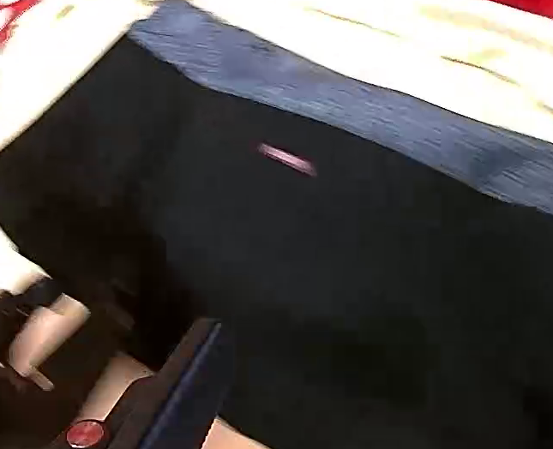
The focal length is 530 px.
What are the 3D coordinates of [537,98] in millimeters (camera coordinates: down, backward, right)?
(-67, -248, 136)

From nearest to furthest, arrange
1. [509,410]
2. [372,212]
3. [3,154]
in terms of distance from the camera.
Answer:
[509,410] < [372,212] < [3,154]

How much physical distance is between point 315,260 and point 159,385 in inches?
7.15

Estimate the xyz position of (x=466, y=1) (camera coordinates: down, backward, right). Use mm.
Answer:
(-124, -257, 101)

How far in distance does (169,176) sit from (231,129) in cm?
4.8

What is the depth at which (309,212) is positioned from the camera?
27.8 cm

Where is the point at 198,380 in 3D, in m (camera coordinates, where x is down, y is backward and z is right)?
(0.030, -0.099, -0.016)

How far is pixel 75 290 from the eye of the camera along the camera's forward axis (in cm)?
29.2

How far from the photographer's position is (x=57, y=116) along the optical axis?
0.375 m

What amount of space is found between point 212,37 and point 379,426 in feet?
0.830

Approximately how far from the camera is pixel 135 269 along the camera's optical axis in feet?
1.004

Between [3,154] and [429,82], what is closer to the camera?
[429,82]

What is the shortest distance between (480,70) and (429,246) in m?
0.106

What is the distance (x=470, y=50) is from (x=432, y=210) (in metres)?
0.096

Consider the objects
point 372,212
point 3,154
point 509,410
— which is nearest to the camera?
point 509,410

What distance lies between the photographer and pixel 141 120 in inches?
13.17

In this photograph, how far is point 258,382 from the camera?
0.271m

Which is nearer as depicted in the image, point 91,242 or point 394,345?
point 394,345

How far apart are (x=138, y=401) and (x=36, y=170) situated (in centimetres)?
32.2

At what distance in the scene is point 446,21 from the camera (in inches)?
10.55

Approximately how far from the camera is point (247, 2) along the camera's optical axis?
0.332 meters

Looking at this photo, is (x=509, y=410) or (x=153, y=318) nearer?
(x=509, y=410)

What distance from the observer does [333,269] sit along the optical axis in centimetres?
26.6
